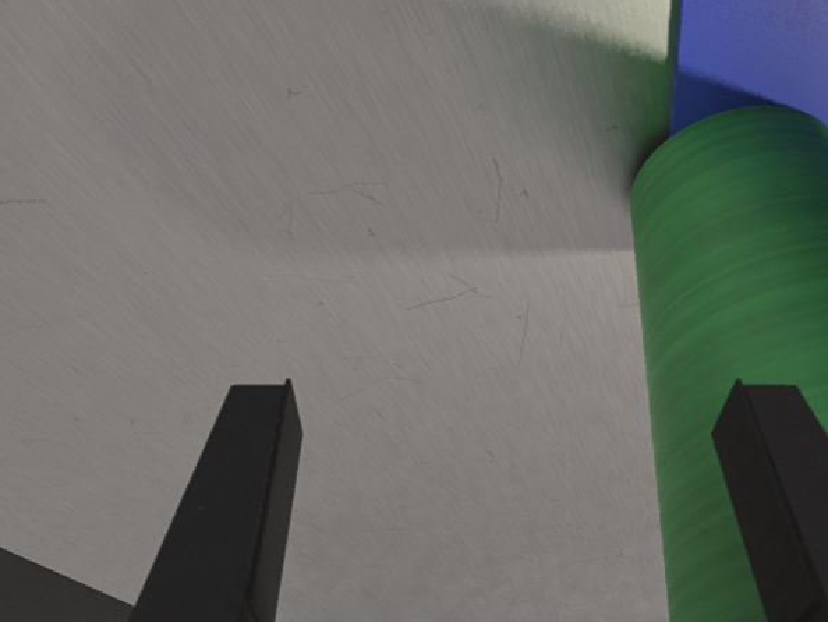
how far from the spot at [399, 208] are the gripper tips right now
0.103 m
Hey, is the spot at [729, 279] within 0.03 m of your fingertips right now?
nope
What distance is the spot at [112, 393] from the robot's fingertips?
0.209 m
